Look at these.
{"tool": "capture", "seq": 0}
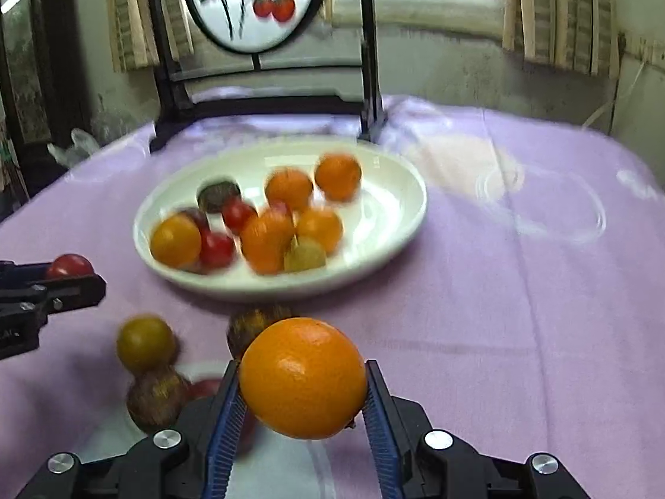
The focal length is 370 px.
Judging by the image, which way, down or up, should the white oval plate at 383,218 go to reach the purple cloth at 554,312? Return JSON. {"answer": "down"}
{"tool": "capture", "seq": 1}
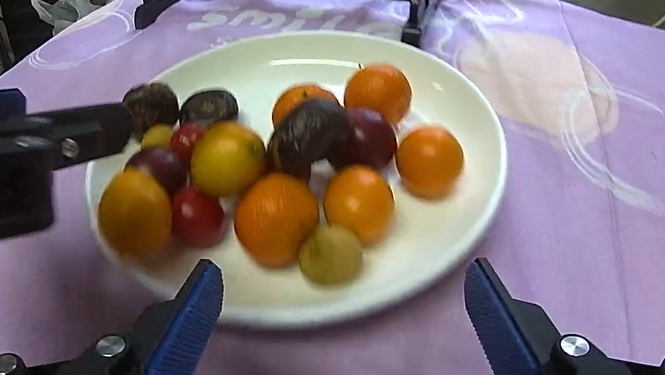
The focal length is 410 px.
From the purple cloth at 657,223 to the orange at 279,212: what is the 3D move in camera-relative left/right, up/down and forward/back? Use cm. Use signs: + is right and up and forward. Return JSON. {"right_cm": -23.5, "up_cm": 1.9, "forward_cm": -2.8}
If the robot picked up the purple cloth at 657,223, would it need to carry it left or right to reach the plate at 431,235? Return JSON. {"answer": "left"}
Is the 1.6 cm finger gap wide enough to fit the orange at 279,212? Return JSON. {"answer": false}
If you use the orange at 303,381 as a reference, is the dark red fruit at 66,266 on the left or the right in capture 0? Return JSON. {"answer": "left"}
